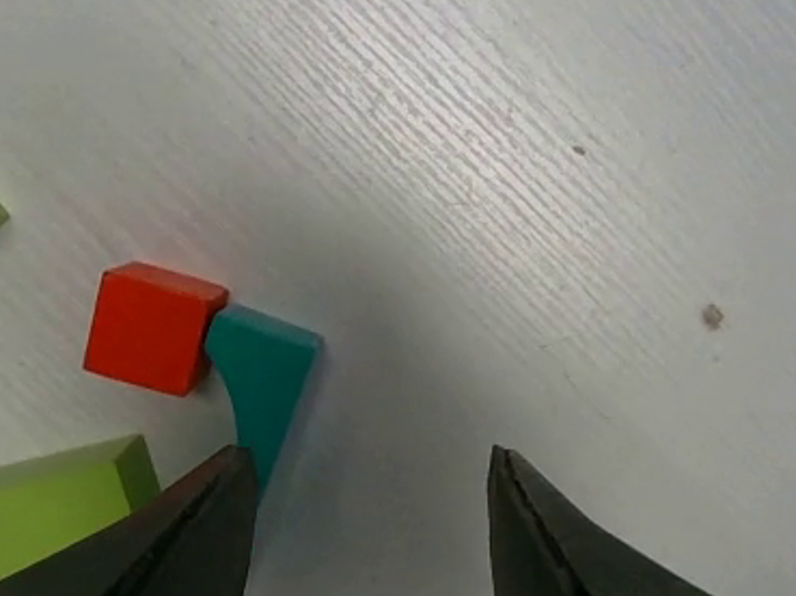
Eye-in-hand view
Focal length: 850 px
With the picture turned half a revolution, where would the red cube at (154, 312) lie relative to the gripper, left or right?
right
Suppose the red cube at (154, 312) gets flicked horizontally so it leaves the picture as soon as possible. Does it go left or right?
left
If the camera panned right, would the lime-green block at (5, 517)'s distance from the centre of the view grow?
yes
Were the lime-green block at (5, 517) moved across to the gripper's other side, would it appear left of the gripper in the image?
no
